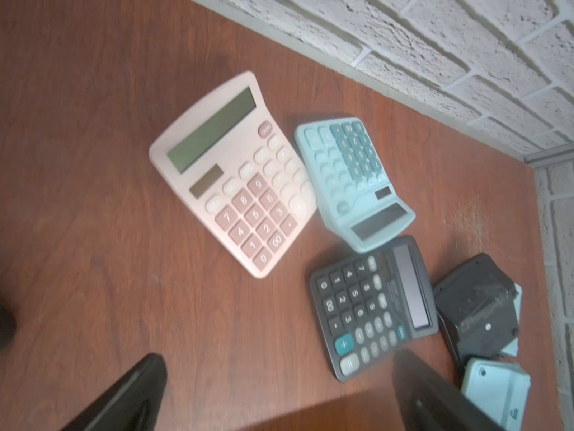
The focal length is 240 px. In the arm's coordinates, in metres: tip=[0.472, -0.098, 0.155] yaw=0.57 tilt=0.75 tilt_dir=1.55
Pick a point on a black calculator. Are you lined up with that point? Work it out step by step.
Black calculator: at (373, 300)
Spot straight below the gripper: (207, 300)
Offset right in the image ≈ 0.187 m
Offset up in the image ≈ -0.009 m
Image right, in the arm's axes = (cos(yaw), sin(yaw)) = (cos(0.57), sin(0.57)) = (0.842, 0.540)
Image up, in the arm's axes = (-sin(yaw), cos(yaw)) = (-0.540, 0.842)
Move = offset right × image right + offset up × image up = 0.187 × (0.842, 0.540) + (-0.009) × (-0.540, 0.842) = (0.162, 0.093) m
Target = tip + move = (0.472, -0.098) + (0.162, 0.093) = (0.634, -0.005) m
Distance to move = √(0.162² + 0.093²) = 0.187 m
Lined up (within 0.02 m)? 0.187 ≥ 0.02, so no
